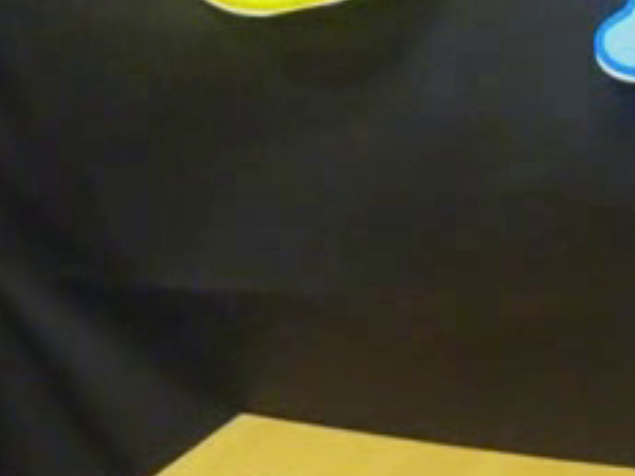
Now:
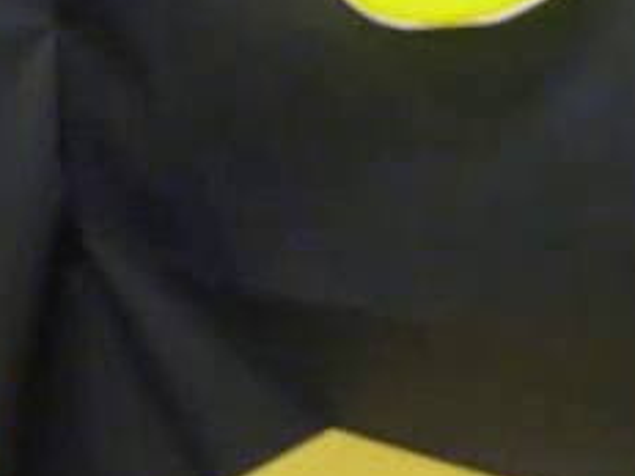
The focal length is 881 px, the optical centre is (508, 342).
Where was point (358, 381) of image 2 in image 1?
[260, 363]
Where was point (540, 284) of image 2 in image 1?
[413, 247]
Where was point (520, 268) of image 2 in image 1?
[393, 234]
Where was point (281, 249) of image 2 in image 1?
[166, 243]
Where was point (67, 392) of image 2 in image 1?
out of view
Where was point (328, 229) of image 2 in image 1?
[207, 219]
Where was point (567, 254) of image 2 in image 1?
[435, 215]
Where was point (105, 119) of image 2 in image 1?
out of view
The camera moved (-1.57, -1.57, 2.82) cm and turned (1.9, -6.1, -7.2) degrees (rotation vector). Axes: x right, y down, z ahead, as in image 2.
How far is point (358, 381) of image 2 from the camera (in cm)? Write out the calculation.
Match in image 1: (260, 363)
Lens distortion: too large to triangulate
Depth by eye ≈ 82.5 cm
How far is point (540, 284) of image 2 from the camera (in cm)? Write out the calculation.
Match in image 1: (413, 247)
Lens distortion: too large to triangulate
Depth by eye ≈ 66.6 cm
